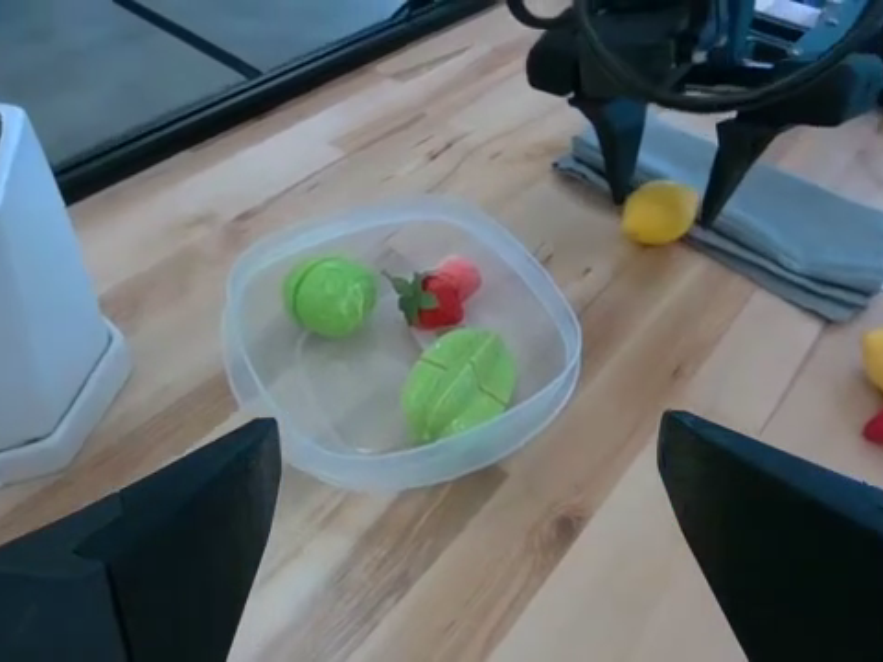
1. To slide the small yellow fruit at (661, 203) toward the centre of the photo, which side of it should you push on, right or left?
Right
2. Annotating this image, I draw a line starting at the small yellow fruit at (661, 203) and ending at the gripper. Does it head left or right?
Left
